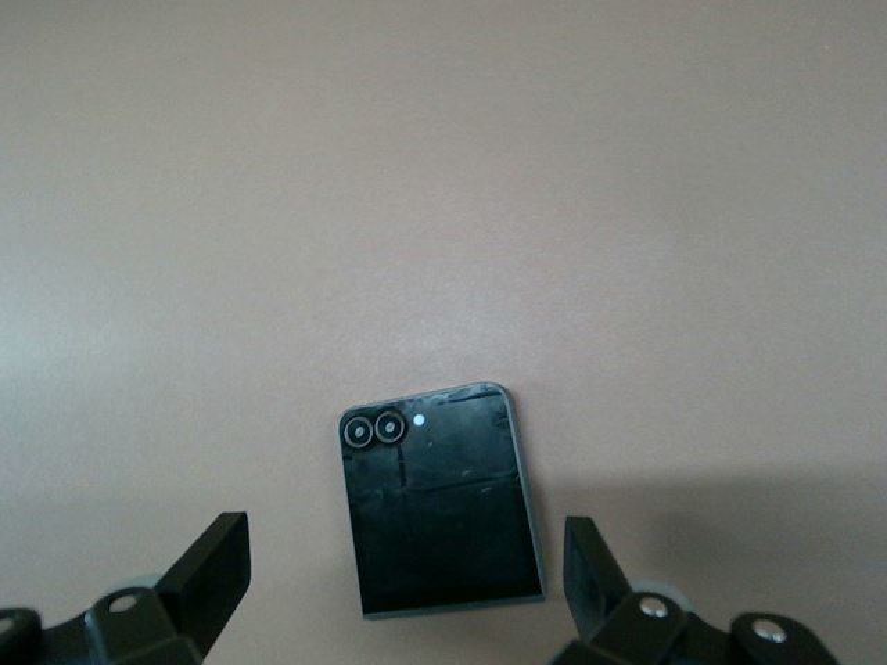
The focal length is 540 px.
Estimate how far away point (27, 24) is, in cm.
31.7
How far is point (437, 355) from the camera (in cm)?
23.5
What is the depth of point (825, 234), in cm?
20.9
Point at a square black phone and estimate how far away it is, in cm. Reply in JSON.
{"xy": [435, 481], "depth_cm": 21.5}
